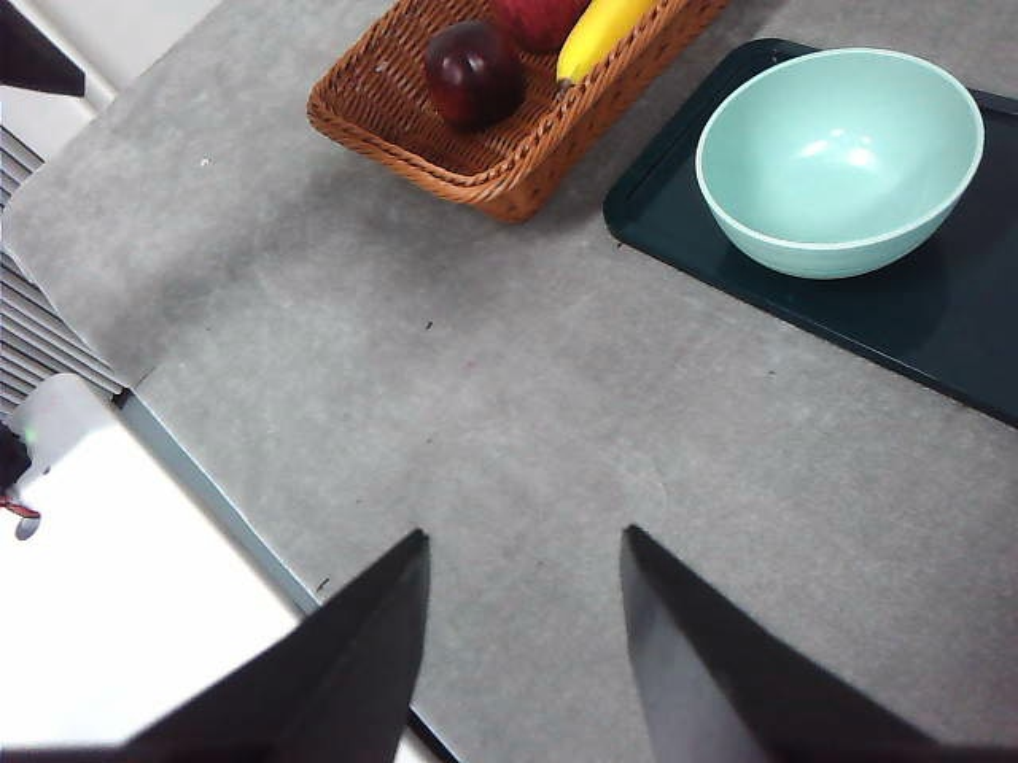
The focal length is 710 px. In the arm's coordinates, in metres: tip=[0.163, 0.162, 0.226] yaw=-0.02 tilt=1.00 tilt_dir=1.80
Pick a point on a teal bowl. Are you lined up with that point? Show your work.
Teal bowl: pixel (839, 158)
Spot straight below the gripper: (707, 721)
Error right in the image ≈ 0.108 m
Error up in the image ≈ 0.262 m
Image right, in the arm's axes = (cos(yaw), sin(yaw)) = (cos(-0.02), sin(-0.02)) = (1.000, -0.020)
Image up, in the arm's axes = (-sin(yaw), cos(yaw)) = (0.020, 1.000)
Move = error right × image right + error up × image up = 0.108 × (1.000, -0.020) + 0.262 × (0.020, 1.000) = (0.113, 0.260) m
Goal = tip + move = (0.163, 0.162) + (0.113, 0.260) = (0.276, 0.422) m
Distance to move = √(0.113² + 0.260²) = 0.283 m
Lined up (within 0.02 m)? 0.283 ≥ 0.02, so no
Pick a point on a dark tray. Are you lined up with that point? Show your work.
Dark tray: pixel (934, 317)
Spot straight below the gripper: (707, 721)
Error right in the image ≈ 0.127 m
Error up in the image ≈ 0.163 m
Image right, in the arm's axes = (cos(yaw), sin(yaw)) = (cos(-0.02), sin(-0.02)) = (1.000, -0.020)
Image up, in the arm's axes = (-sin(yaw), cos(yaw)) = (0.020, 1.000)
Move = error right × image right + error up × image up = 0.127 × (1.000, -0.020) + 0.163 × (0.020, 1.000) = (0.130, 0.160) m
Goal = tip + move = (0.163, 0.162) + (0.130, 0.160) = (0.293, 0.322) m
Distance to move = √(0.130² + 0.160²) = 0.206 m
Lined up (within 0.02 m)? 0.206 ≥ 0.02, so no
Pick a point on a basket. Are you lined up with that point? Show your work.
Basket: pixel (369, 102)
Spot straight below the gripper: (707, 721)
Error right in the image ≈ -0.166 m
Error up in the image ≈ 0.387 m
Image right, in the arm's axes = (cos(yaw), sin(yaw)) = (cos(-0.02), sin(-0.02)) = (1.000, -0.020)
Image up, in the arm's axes = (-sin(yaw), cos(yaw)) = (0.020, 1.000)
Move = error right × image right + error up × image up = -0.166 × (1.000, -0.020) + 0.387 × (0.020, 1.000) = (-0.158, 0.390) m
Goal = tip + move = (0.163, 0.162) + (-0.158, 0.390) = (0.005, 0.552) m
Distance to move = √((-0.158)² + 0.390²) = 0.421 m
Lined up (within 0.02 m)? 0.421 ≥ 0.02, so no
